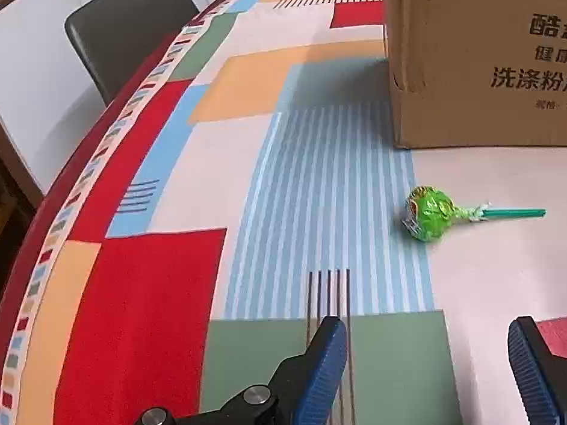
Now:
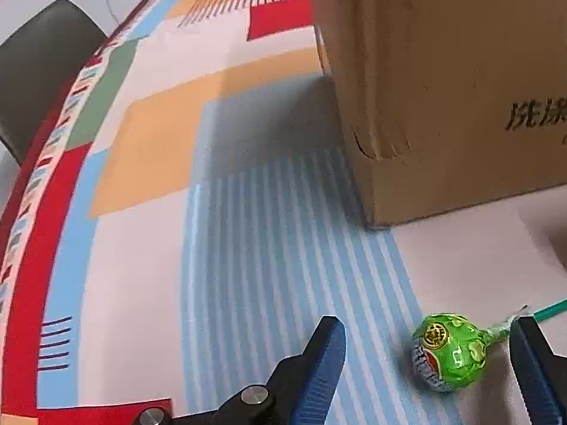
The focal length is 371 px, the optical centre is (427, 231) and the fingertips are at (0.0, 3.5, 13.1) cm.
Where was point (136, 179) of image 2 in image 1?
[231, 104]
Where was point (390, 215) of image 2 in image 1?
[410, 136]
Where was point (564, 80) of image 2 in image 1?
[531, 56]
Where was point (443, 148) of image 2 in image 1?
[448, 92]
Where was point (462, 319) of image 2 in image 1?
[439, 191]
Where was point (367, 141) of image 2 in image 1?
[400, 78]
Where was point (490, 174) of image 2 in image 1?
[483, 120]
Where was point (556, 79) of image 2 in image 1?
[525, 54]
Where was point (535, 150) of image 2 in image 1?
[518, 109]
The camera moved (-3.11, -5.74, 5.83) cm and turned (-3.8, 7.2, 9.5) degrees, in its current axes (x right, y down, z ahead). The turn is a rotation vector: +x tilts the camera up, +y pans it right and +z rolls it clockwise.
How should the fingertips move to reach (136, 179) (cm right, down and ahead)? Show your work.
In image 1: (231, 104)
Lens distortion: too large to triangulate
Depth ≈ 16.8 cm
Right of the camera ≈ -17.2 cm
Down from the camera ≈ -3.0 cm
Offset = (right, down, depth) - fingertips = (-17.2, -3.0, 16.8) - (0.0, 3.5, 13.1) = (-17.2, -6.5, 3.7) cm
Is that point where the fingertips would close? no
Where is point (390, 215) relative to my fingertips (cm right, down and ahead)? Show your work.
In image 1: (410, 136)
Lens distortion: small
With the camera's turn undone = (410, 136) rotated by (3.8, -7.2, -9.5) degrees = (344, 116)
Shift in y = 116 - 215 = -99 px
Pixels from centre = 116 - 231 = -115 px
Depth = (focal length · move down - pixels from centre · move ahead) / shift = (371 · (-5.74) - (-115) · 5.83) / (-99) = (-2129.54 - (-670.45)) / (-99) = -1459.09 / (-99) = 14.7 cm
Right of the camera = (x - centre x) · depth / focal length = (390 - 427) · 14.7 / 371 = -1.5 cm
Down from the camera = (y - centre y) · depth / focal length = (215 - 231) · 14.7 / 371 = -0.6 cm
Offset = (right, down, depth) - fingertips = (-1.5, -0.6, 14.7) - (0.0, 3.5, 13.1) = (-1.5, -4.1, 1.6) cm
Is that point where the fingertips would close? no
